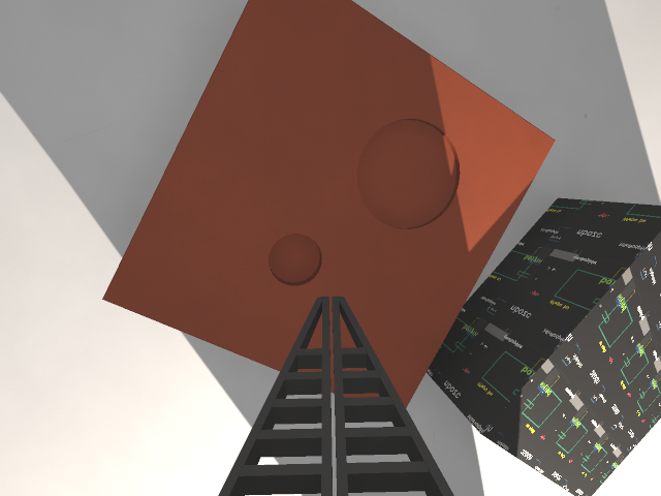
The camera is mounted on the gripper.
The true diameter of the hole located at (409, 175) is 0.052 metres.
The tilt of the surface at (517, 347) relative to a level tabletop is 90°.
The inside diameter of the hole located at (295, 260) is 0.025 metres.
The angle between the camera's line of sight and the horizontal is 75°.
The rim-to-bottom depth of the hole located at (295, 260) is 0.007 metres.
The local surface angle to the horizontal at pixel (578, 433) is 22°.
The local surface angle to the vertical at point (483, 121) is 90°.
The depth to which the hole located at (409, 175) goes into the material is 0.004 metres.
